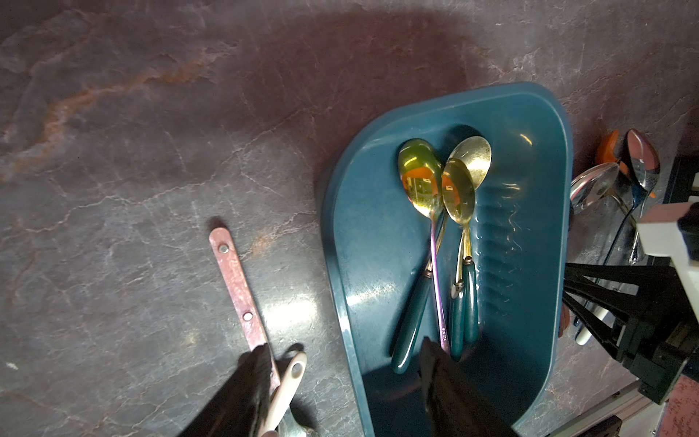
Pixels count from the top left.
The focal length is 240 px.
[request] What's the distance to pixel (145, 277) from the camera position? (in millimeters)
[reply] Approx. 146 millimeters
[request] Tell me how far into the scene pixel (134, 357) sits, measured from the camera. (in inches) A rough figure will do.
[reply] Approx. 6 inches
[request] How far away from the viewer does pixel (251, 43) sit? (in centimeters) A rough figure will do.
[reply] Approx. 14 centimeters
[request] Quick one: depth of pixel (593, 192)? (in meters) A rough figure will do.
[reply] Approx. 0.27 meters
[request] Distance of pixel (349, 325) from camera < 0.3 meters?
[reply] Yes
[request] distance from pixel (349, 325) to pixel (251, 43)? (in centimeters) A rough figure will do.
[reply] Approx. 15 centimeters
